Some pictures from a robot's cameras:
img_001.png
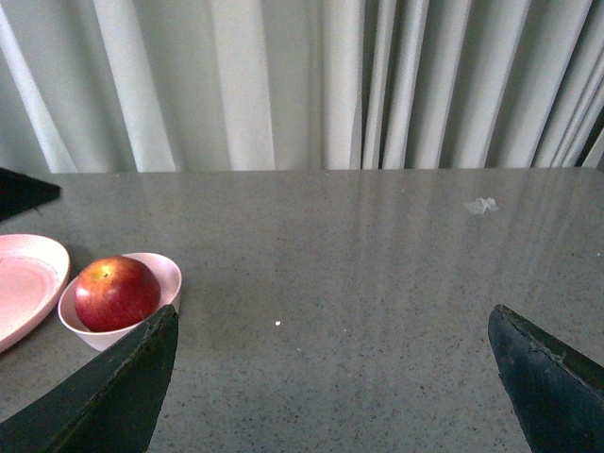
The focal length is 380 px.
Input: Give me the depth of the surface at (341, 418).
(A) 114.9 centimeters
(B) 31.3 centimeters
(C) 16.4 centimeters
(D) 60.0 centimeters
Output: B
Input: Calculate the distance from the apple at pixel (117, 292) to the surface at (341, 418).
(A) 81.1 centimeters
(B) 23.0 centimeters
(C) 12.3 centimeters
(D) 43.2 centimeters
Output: B
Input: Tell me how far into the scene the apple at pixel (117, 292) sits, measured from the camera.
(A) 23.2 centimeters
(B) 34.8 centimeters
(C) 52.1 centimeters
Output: B
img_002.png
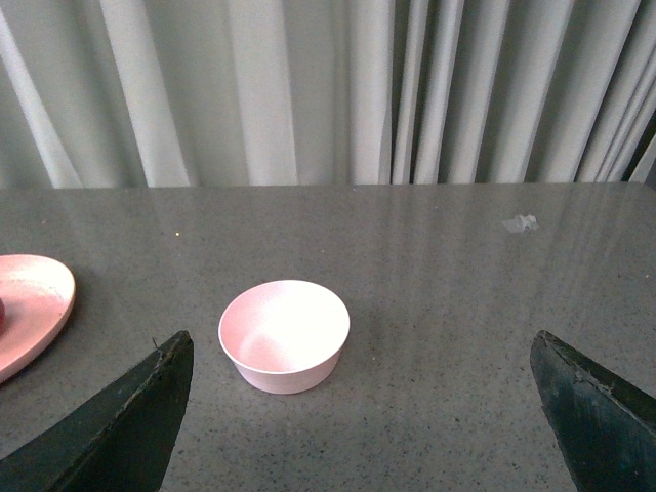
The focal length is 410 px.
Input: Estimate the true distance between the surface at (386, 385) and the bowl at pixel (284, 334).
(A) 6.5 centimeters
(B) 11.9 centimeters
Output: B
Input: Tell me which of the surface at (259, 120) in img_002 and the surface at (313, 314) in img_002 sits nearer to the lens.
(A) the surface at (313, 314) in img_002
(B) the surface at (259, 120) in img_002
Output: A
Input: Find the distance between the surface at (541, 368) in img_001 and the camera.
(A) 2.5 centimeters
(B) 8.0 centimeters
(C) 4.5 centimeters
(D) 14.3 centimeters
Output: B
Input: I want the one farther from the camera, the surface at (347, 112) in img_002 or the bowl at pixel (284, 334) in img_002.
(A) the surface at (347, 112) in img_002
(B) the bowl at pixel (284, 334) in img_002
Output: A
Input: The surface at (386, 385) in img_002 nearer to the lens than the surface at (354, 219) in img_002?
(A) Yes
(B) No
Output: A
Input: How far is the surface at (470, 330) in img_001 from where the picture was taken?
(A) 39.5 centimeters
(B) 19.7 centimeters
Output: A
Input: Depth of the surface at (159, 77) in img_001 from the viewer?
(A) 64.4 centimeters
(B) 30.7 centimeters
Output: A
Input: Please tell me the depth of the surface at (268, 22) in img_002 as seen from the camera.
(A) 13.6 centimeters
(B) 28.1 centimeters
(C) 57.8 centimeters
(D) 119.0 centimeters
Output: C
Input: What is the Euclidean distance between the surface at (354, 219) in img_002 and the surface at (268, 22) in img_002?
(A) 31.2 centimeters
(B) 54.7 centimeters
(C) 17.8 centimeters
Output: A
